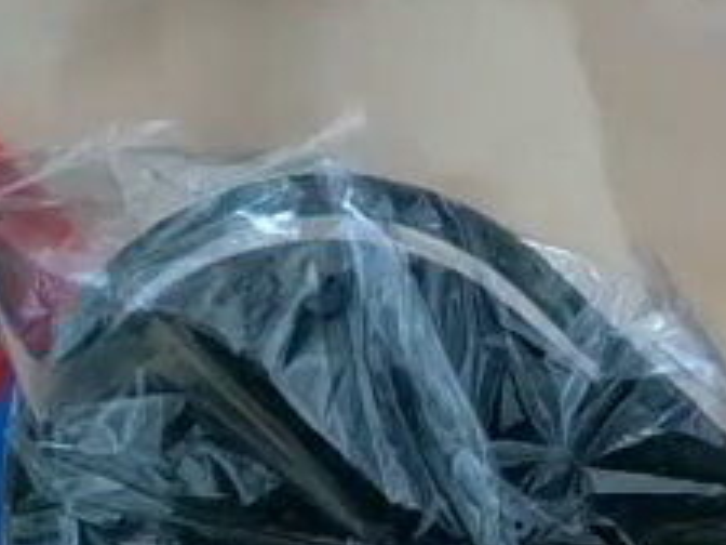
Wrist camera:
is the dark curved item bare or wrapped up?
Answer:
wrapped in clear plastic
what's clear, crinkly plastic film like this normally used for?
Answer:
wrapping and protecting things
What is the range offset of the surface at 118,95 behind the point at 409,501? Tell me briefly.
Answer:
About 36.5 cm further away.
What's the camera depth reading for the surface at 234,267? Tell me briefly.
Answer:
11.7 cm.
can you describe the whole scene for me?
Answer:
a dark item with a rounded top edge fills the lower part of the view, covered in shiny, wrinkled see-through material. there's a bit of red and blue at the left edge, and the background is a blurry beige.
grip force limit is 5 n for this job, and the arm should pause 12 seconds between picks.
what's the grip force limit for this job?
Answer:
5 n
What is the distance between the camera and the surface at 636,527? Tell me briefly.
Answer:
10.7 cm.
